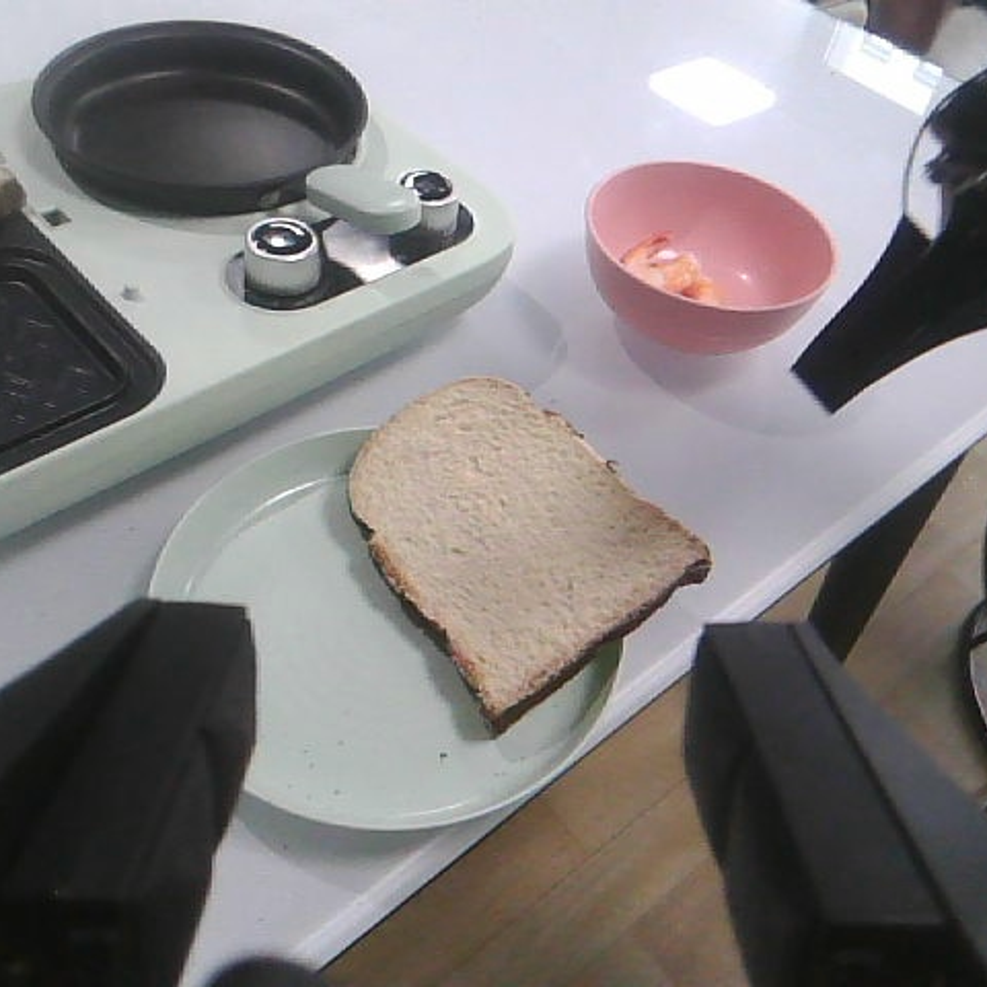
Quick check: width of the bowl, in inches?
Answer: 5.2 inches
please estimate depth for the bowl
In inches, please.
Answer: 22.7 inches
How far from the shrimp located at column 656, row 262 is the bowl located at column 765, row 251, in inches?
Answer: 2.4 inches
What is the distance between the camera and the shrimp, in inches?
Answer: 22.7 inches
